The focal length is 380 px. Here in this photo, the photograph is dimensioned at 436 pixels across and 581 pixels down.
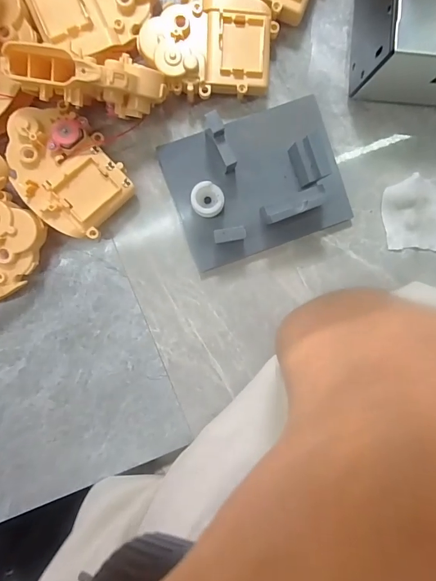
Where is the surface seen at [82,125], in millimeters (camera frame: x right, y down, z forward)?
(-101, -124, 277)

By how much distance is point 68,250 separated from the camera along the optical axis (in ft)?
1.047

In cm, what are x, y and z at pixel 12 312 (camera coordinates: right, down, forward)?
(-17.0, 1.7, 32.3)

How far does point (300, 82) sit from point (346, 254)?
15.3 centimetres

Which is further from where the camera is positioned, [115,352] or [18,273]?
[115,352]

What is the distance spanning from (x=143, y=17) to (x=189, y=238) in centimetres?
17.1

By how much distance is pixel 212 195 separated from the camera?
29.5 cm

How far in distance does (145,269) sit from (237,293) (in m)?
0.082

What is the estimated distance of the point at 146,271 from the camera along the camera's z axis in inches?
12.81

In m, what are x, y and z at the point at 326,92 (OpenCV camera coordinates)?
(0.093, -0.171, 0.307)

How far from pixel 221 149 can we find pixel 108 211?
0.326ft

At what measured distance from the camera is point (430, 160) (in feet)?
1.030

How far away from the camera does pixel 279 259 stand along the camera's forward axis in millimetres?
323

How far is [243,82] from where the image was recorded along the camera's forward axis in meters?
0.278

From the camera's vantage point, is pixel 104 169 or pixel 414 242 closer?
pixel 104 169

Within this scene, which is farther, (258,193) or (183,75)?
(258,193)

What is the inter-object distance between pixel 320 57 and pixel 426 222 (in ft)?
0.560

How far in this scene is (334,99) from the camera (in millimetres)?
308

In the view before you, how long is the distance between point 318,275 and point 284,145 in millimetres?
114

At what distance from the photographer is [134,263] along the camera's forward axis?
324 mm

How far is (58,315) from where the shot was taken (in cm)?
32.4
